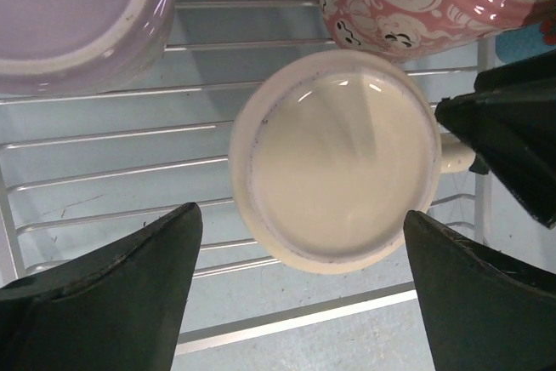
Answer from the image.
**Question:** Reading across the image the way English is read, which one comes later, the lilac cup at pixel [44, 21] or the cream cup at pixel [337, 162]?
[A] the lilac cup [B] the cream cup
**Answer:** B

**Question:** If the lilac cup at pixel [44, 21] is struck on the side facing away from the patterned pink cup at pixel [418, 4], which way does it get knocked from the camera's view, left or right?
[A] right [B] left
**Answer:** A

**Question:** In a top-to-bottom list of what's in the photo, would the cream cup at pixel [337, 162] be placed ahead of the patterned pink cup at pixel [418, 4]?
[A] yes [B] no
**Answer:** B

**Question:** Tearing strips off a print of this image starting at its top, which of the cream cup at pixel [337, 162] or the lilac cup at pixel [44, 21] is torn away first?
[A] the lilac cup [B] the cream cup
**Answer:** A

